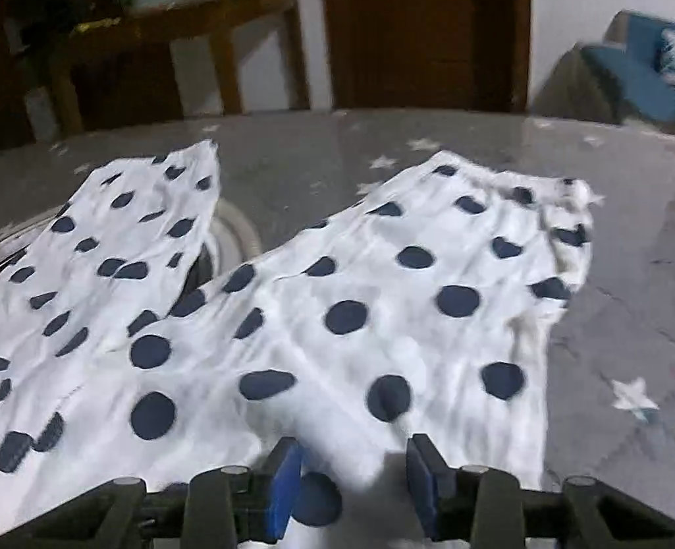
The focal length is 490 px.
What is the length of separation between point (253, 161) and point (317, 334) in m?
0.240

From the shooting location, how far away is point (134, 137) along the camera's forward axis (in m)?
0.536

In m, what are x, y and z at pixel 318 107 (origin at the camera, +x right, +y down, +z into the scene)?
(-0.094, -0.806, 2.259)

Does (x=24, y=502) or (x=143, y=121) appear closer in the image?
(x=24, y=502)

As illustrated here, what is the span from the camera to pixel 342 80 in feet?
7.047

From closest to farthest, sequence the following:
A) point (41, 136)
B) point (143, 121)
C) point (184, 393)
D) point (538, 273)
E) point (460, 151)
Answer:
point (184, 393) < point (538, 273) < point (460, 151) < point (143, 121) < point (41, 136)

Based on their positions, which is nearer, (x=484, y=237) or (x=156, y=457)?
(x=156, y=457)

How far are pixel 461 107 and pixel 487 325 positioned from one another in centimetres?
230.4

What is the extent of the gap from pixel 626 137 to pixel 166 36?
1.435m

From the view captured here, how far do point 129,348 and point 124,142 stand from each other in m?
0.389

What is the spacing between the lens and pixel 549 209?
0.965ft

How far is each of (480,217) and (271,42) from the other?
2135 mm

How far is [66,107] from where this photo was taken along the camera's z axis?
1.609m

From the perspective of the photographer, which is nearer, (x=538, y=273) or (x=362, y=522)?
(x=362, y=522)

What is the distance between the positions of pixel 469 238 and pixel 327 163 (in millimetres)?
159

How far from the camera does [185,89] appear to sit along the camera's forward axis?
2347 millimetres

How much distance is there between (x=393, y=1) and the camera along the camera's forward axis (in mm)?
2050

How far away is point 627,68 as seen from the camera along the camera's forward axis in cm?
122.4

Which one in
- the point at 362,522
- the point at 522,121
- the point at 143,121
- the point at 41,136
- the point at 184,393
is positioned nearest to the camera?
the point at 362,522

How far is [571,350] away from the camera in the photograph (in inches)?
8.00

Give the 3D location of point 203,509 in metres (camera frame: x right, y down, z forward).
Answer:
(-0.024, 0.041, 0.078)

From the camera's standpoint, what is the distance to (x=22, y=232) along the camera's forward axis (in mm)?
378

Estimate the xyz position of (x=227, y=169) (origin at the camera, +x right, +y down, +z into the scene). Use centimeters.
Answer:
(-9.4, -9.1, 40.6)
